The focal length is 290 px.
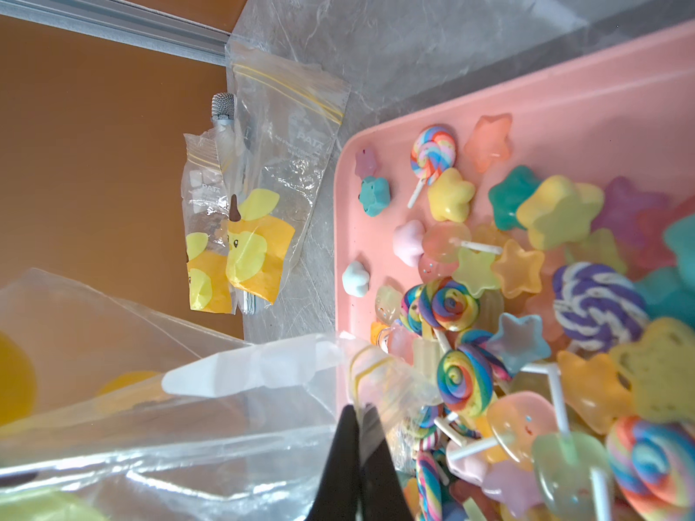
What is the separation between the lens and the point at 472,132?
0.128m

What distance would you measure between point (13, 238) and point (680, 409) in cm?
67.3

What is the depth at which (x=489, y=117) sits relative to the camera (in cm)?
12.0

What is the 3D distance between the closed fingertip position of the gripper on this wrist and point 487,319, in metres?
0.069

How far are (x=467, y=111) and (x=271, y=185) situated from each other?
0.182m

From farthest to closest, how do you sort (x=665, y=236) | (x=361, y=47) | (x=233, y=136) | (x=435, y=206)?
1. (x=233, y=136)
2. (x=361, y=47)
3. (x=435, y=206)
4. (x=665, y=236)

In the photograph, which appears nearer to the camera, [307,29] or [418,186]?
[418,186]

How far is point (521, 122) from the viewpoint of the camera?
111 mm

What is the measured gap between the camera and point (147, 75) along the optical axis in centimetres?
50.0

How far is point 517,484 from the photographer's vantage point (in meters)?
0.104

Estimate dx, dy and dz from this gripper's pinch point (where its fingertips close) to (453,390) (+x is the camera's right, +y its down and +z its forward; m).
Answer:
(0.039, 0.001, 0.023)

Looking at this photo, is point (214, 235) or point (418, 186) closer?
point (418, 186)

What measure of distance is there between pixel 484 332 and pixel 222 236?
11.75 inches

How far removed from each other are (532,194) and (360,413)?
9.3 centimetres

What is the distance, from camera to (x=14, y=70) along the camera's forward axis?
42.1cm

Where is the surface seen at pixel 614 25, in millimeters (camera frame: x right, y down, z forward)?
(86, -71, 89)

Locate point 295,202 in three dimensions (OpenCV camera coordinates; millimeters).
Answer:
(-47, -50, 269)

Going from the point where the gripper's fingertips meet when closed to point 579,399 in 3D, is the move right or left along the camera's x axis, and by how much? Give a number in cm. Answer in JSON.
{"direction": "right", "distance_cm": 6.7}

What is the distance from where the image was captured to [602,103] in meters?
0.090

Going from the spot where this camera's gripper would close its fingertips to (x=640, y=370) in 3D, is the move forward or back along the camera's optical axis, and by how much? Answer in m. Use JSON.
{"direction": "back", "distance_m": 0.027}

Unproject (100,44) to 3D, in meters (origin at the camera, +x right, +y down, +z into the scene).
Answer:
(-0.385, -0.315, 0.467)

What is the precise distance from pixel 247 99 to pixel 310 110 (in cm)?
7.3

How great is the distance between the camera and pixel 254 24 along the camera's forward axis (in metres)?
0.369

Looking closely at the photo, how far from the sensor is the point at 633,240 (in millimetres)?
84

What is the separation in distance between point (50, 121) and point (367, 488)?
626 mm

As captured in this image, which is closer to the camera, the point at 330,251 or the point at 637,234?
the point at 637,234

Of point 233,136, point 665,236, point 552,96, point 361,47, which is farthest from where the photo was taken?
point 233,136
